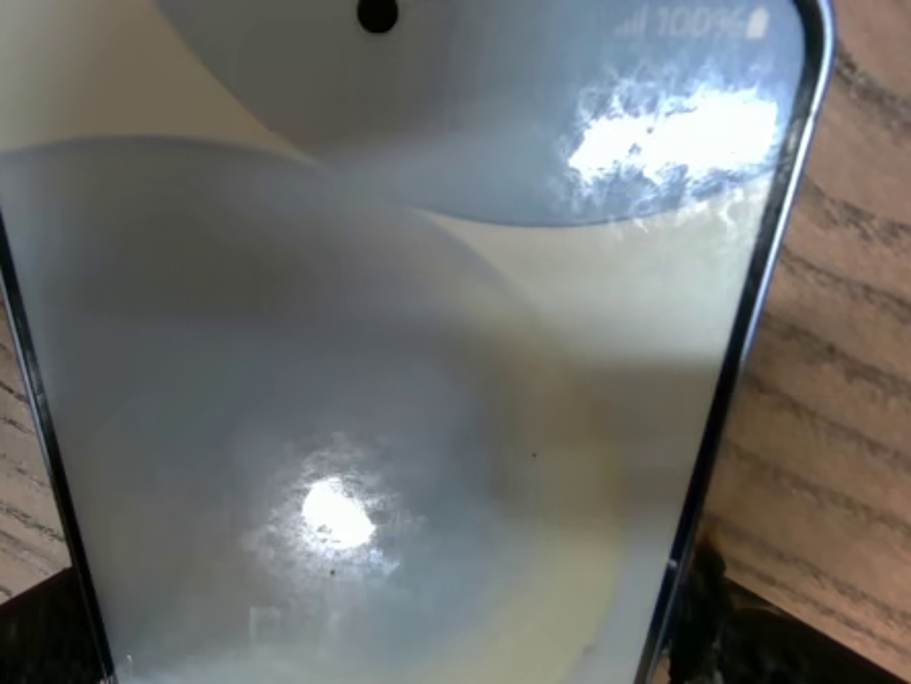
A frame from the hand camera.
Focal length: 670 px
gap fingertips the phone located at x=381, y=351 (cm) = 4
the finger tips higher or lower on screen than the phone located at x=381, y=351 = lower
